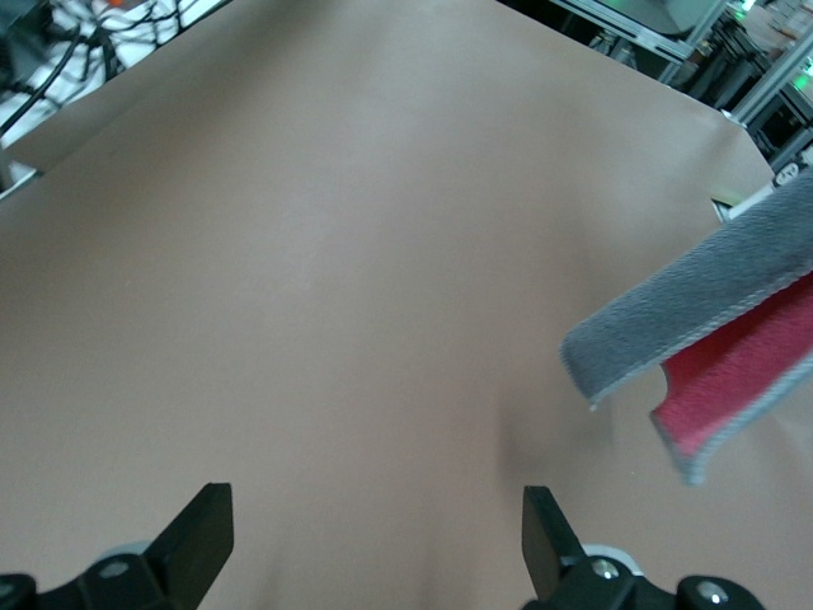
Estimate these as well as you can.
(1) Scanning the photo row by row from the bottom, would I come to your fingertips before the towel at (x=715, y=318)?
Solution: yes
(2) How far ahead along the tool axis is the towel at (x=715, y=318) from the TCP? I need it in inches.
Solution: 4.3
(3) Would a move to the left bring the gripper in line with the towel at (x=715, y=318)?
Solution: no
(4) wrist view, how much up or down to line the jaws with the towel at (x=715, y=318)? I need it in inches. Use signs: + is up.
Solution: +1.9
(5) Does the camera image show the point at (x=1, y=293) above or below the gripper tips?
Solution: above
